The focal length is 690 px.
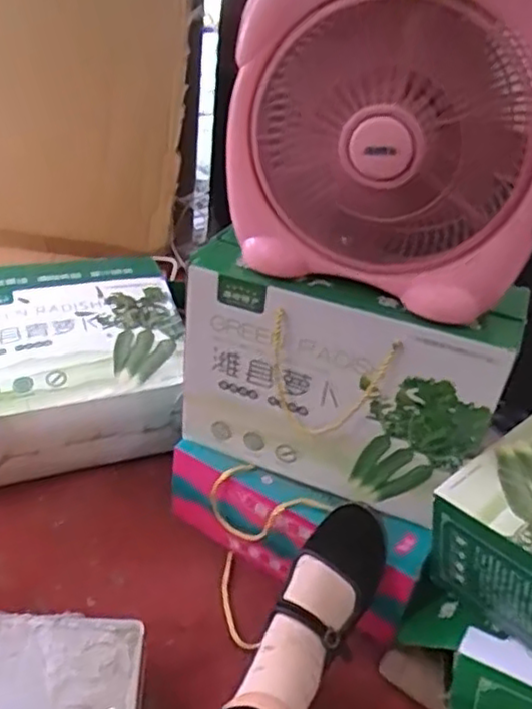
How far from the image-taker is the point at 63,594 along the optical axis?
0.866 metres

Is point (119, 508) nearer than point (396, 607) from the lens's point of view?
No

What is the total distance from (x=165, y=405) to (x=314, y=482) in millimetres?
258

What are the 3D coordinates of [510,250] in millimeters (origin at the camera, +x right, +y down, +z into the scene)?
(235, -101, 679)

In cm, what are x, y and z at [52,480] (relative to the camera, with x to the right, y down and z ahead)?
(-31.6, 18.5, 101.2)

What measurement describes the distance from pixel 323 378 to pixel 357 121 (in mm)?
283

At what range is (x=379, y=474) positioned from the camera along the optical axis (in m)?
0.835

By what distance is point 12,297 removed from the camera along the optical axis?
112.7cm

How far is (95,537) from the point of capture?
952 millimetres

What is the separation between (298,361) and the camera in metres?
0.787

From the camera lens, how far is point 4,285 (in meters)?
1.149

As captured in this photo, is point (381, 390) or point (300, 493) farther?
point (300, 493)

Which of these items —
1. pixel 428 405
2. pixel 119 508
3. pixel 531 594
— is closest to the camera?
pixel 531 594

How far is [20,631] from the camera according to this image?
2.384ft

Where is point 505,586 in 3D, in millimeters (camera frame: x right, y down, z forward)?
(234, 227, 702)

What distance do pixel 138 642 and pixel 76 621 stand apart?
2.93 inches

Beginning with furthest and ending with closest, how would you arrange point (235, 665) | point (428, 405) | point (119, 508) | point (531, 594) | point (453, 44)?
point (119, 508)
point (235, 665)
point (428, 405)
point (531, 594)
point (453, 44)

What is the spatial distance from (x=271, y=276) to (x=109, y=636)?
1.385ft

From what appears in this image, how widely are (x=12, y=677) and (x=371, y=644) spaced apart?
0.426 meters

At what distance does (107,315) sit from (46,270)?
171 millimetres

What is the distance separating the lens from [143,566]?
0.924m

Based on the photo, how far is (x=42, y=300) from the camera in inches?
43.93
